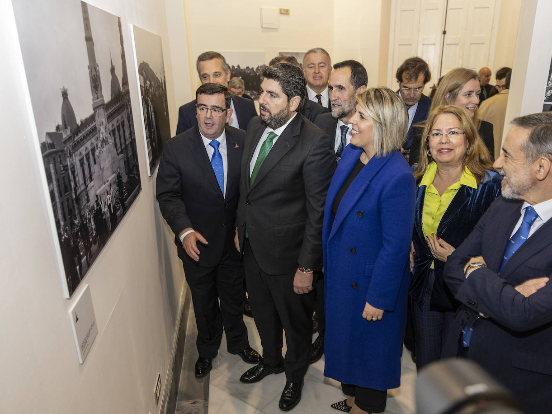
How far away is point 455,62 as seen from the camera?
904cm

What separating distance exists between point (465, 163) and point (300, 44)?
18.7ft

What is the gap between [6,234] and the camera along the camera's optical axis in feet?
3.18

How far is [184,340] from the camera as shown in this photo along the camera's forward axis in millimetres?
3758

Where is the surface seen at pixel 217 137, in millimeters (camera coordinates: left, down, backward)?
(431, -509, -2947)

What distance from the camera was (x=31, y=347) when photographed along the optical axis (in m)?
1.06

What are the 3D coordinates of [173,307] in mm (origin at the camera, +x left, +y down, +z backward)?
(898, 880, -3534)

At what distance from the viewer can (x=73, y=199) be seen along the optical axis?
4.43 feet

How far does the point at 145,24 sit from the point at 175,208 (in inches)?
57.8

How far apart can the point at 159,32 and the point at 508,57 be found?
7.73 metres

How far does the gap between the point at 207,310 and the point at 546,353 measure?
2.33 meters

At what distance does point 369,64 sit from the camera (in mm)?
8030

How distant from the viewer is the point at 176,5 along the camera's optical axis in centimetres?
506

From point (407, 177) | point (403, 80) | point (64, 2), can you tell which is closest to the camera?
point (64, 2)

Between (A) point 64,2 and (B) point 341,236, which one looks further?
(B) point 341,236

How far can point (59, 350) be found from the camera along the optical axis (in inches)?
48.5

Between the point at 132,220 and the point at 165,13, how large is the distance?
3516 millimetres

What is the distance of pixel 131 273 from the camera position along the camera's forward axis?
2.17 m

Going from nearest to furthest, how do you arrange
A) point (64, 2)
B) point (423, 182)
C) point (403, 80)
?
point (64, 2) < point (423, 182) < point (403, 80)

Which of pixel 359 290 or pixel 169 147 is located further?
pixel 169 147

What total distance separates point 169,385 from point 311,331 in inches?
43.4

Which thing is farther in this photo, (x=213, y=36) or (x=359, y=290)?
(x=213, y=36)

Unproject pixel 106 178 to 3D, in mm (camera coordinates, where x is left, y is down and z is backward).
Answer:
(743, -125, -1756)
